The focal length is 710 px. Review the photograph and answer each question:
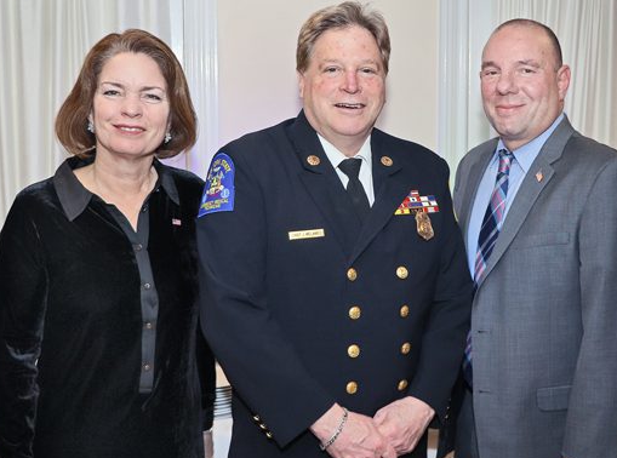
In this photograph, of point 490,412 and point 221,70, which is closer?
point 490,412

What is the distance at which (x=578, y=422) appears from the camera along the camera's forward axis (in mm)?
1761

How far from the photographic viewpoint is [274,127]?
1913 mm

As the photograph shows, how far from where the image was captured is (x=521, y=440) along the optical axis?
1.85 m

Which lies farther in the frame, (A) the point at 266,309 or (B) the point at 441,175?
(B) the point at 441,175

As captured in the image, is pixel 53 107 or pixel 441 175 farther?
pixel 53 107

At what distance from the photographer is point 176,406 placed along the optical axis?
6.03 feet

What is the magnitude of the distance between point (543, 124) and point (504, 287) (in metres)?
0.49

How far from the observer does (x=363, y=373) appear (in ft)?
5.81

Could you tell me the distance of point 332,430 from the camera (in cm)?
167

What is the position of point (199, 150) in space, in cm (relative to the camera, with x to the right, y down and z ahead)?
(-52, -37, 340)

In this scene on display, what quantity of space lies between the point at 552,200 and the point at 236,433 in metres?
1.03

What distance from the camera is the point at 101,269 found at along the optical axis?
5.69 ft

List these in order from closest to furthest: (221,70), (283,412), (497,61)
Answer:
(283,412), (497,61), (221,70)

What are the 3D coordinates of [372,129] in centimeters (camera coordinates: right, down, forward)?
(18, -28, 198)

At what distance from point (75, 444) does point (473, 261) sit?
1165 mm

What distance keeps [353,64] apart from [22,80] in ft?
6.97

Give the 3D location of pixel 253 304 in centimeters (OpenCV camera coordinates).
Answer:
(-13, 18, 168)

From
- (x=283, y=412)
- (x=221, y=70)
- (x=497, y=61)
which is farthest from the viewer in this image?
(x=221, y=70)

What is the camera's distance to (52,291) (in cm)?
171

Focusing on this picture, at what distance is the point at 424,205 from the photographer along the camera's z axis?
190 centimetres

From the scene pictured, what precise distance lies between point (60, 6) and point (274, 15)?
3.21 feet

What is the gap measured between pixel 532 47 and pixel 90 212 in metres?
1.28
